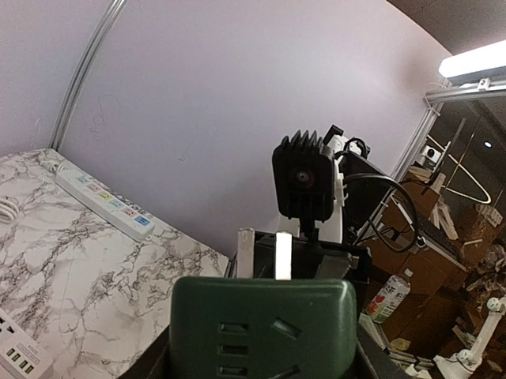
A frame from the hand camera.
Question: Distance and direction, both horizontal and vertical, from the gripper's aim to the dark green cube-shaped plug adapter at pixel column 238, row 328, in centimeters? Answer in a sentence.
Answer: You'd go 0.6 cm left and 2.8 cm up.

Question: The dark green cube-shaped plug adapter at pixel column 238, row 328 is how far from the camera, in centimeters? Answer in a sentence.
Answer: I'd say 6.4 cm.

